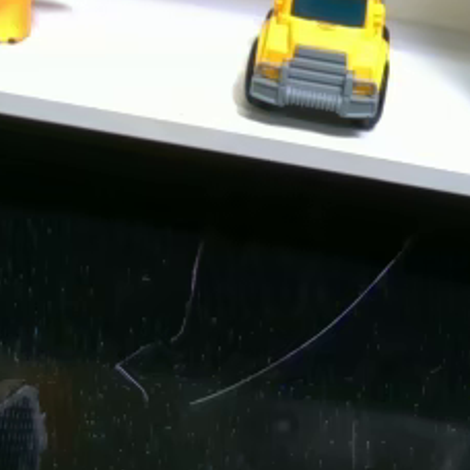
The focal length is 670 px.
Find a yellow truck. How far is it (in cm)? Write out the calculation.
Location: (320, 58)
Opposite edges: (268, 13), (389, 37)
Size in the image = √((389 - 268)² + (37 - 13)²) = 123 px
True size ≈ 5.4 cm
Distance from the camera = focal length · true size / size in the image = 670 · 5.4 / 123 = 29.4 cm
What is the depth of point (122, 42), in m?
0.356
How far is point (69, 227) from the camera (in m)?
0.371
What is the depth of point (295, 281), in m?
0.364
